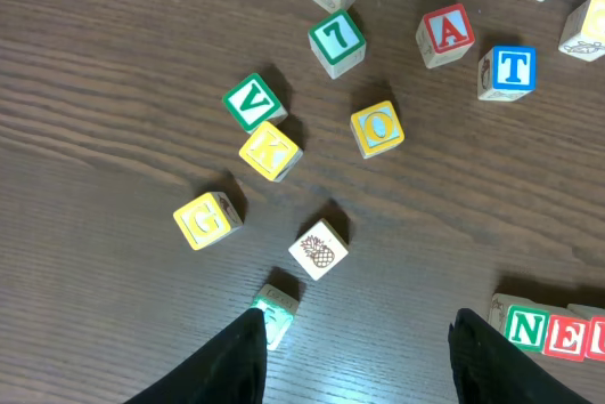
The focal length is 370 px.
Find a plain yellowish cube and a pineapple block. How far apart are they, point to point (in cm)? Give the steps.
Plain yellowish cube: at (270, 152), depth ~ 25.0 cm
Pineapple block: at (319, 250), depth ~ 25.2 cm
Gap in the image plane ~ 7.4 cm
Depth gap = 25.2 - 25.0 = 0.2 cm
Distance = sqrt(gap in the image plane**2 + depth gap**2) = sqrt(7.4**2 + 0.2**2) = 7.4 cm
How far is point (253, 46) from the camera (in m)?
0.279
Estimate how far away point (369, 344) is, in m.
0.285
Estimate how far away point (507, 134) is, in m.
0.285
